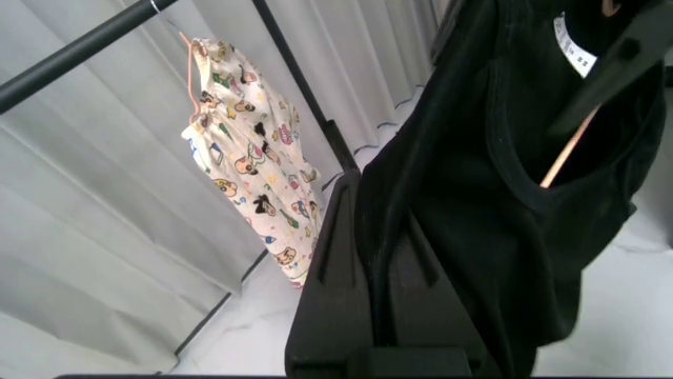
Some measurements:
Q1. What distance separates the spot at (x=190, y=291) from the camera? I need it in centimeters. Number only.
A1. 146.9

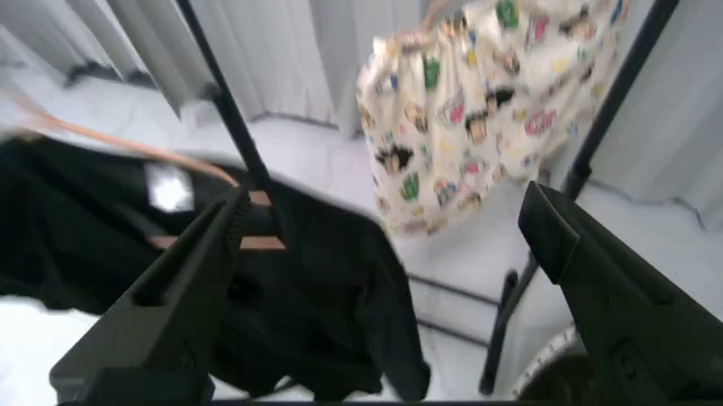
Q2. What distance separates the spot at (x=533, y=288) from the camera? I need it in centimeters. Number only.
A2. 120.8

